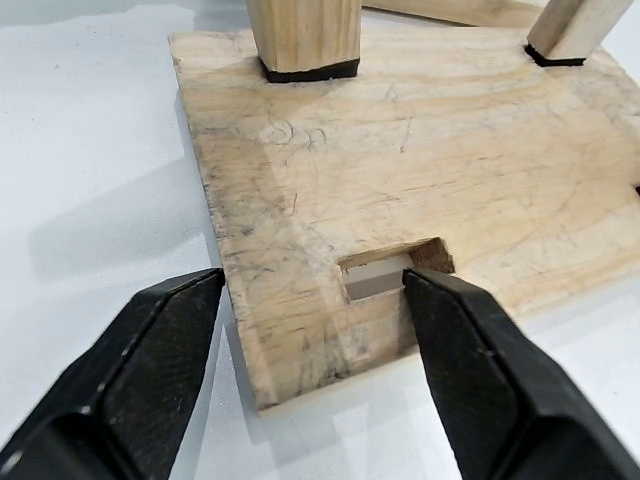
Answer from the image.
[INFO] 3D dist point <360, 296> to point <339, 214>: 1 inch
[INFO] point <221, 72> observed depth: 5 inches
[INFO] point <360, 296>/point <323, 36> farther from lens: Point <323, 36>
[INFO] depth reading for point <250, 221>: 4 inches
